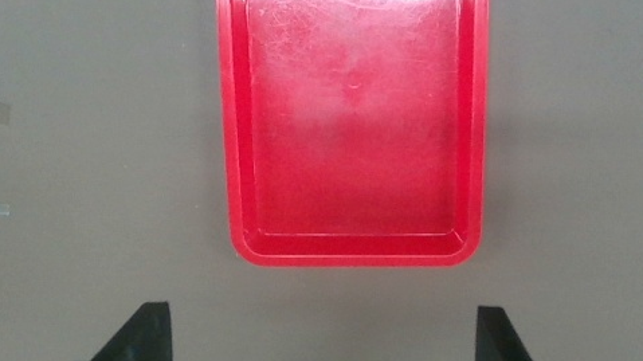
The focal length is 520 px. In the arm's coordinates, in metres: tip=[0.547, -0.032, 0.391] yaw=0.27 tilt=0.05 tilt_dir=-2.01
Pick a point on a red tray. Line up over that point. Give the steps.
Red tray: pixel (355, 39)
Where the gripper would land: (361, 127)
Offset right in the image ≈ -0.006 m
Offset up in the image ≈ 0.092 m
Image right, in the arm's axes = (cos(yaw), sin(yaw)) = (cos(0.27), sin(0.27)) = (0.964, 0.267)
Image up, in the arm's axes = (-sin(yaw), cos(yaw)) = (-0.267, 0.964)
Move = offset right · image right + offset up · image up = -0.006 · (0.964, 0.267) + 0.092 · (-0.267, 0.964) = (-0.030, 0.087) m
New position = tip + move = (0.547, -0.032) + (-0.030, 0.087) = (0.517, 0.055) m
Distance to move = √((-0.030)² + 0.087²) = 0.092 m
Lined up already (within 0.02 m)? 0.092 ≥ 0.02, so no
